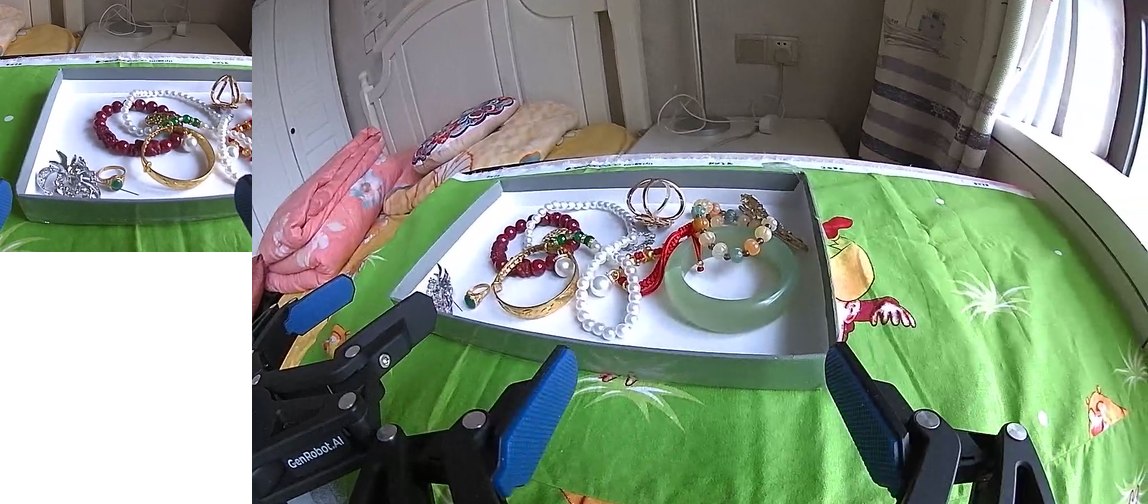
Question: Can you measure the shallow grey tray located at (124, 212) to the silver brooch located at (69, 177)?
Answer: about 4.8 cm

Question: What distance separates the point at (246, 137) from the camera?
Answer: about 22.1 cm

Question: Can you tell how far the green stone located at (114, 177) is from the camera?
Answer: about 19.8 cm

